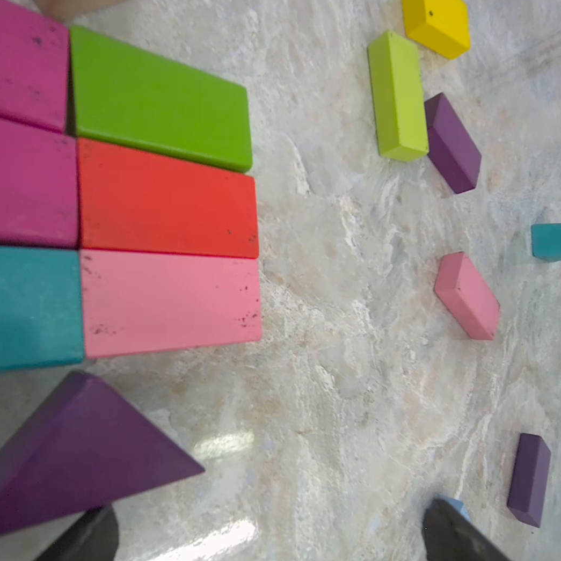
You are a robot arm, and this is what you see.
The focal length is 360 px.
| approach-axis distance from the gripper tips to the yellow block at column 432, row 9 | 22.3cm. |
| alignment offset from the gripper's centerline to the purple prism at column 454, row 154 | 11.9cm right; 6.6cm up. |
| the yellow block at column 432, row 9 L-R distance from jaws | 10.2cm right. |
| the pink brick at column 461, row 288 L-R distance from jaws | 11.9cm right. |
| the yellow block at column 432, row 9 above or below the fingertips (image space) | Above. |
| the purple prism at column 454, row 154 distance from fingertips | 23.5cm. |
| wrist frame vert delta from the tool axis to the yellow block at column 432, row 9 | 14.4cm up. |
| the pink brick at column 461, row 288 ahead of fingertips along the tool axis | 14.6cm. |
